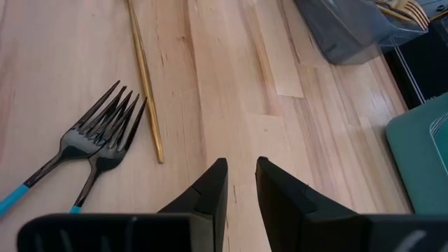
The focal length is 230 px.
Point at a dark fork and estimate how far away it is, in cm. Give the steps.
Location: (106, 159)
Edge pixels: (100, 149), (119, 163)
Apparent size = sqrt((119 - 100)^2 + (163 - 149)^2) = 24 px
Real size ≈ 1.5 cm
Distance = focal length * real size / apparent size = 230 * 1.5 / 24 = 14.4 cm
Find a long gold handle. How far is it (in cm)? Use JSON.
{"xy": [134, 23], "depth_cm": 19.8}
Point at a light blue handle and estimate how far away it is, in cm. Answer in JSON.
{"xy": [17, 193], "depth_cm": 11.8}
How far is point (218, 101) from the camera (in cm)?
20.8
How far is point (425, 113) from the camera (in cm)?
26.7
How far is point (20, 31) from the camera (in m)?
0.154
